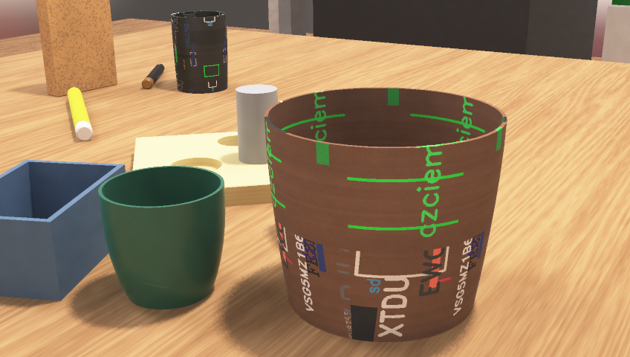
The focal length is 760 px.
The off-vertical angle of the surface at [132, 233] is 2 deg.
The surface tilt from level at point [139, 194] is 88 deg.
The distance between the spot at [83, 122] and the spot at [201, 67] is 14.5 centimeters.
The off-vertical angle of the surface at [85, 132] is 0 deg.
